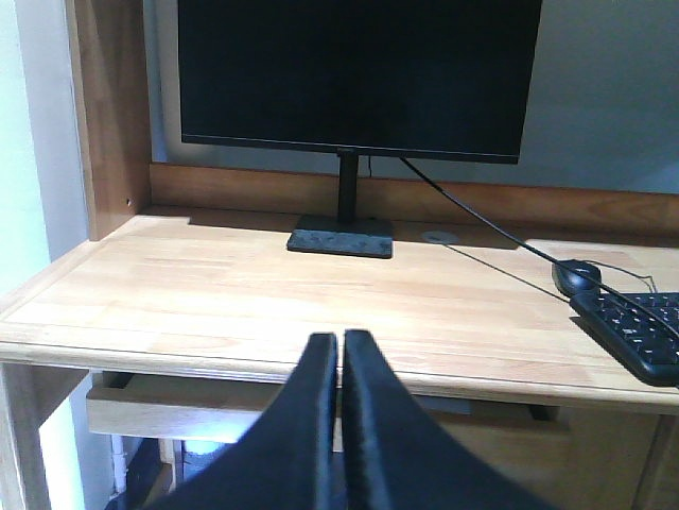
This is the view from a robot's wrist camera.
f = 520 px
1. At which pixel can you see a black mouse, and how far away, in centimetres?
(576,276), 76 cm
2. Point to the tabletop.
(212,287)
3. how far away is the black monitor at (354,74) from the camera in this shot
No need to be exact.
roughly 83 cm
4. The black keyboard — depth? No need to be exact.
roughly 61 cm
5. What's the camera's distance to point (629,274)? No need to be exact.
roughly 85 cm
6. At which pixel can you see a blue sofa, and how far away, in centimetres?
not found
